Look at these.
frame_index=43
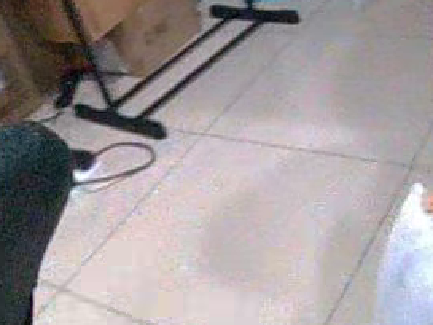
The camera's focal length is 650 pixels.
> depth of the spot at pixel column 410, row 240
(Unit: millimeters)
Approximately 778 mm.
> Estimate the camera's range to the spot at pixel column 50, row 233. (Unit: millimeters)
Approximately 95 mm.
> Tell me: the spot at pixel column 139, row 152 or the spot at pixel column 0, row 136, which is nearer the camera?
The spot at pixel column 0, row 136.
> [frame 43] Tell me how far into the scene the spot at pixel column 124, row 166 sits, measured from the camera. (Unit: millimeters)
Approximately 1666 mm.
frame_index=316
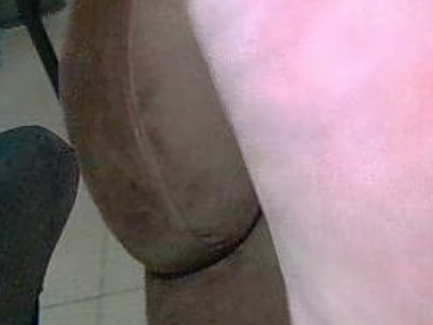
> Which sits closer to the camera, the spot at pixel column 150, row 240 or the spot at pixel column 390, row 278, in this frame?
The spot at pixel column 390, row 278.
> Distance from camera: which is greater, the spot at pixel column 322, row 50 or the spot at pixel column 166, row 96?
The spot at pixel column 166, row 96.
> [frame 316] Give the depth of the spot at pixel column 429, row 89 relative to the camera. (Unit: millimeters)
Approximately 276 mm.
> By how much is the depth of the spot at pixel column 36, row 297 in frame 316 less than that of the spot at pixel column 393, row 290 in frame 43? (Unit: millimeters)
681 mm.
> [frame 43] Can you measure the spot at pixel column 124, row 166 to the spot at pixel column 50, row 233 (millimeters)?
Approximately 1585 mm.
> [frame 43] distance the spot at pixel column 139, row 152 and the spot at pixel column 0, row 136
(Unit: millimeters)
Approximately 1622 mm.
